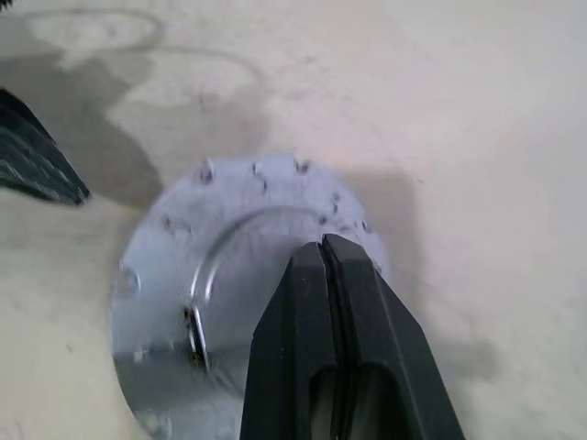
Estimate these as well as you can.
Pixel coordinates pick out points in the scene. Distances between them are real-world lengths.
### I'd like to know the distance between the spot at (152, 211) and the spot at (197, 172).
1.8 cm

### Are the camera and the spot at (197, 172) separated by more than 20 cm?
A: Yes
B: No
B: No

### Distance of the spot at (179, 228) from the lens?
A: 17.2 cm
B: 6.3 cm
C: 10.4 cm
C: 10.4 cm

### From this vantage point, how far off is the spot at (249, 223)?
A: 5.8 cm
B: 1.7 cm
C: 3.2 cm
D: 10.8 cm
D: 10.8 cm

### From the camera's point of view, is the spot at (338, 211) or the spot at (277, 89) farther away?
A: the spot at (338, 211)
B: the spot at (277, 89)
B: the spot at (277, 89)

### What's the distance to the spot at (152, 211) from the camera position?
A: 5.9 cm
B: 10.5 cm
C: 18.6 cm
D: 33.0 cm
B: 10.5 cm

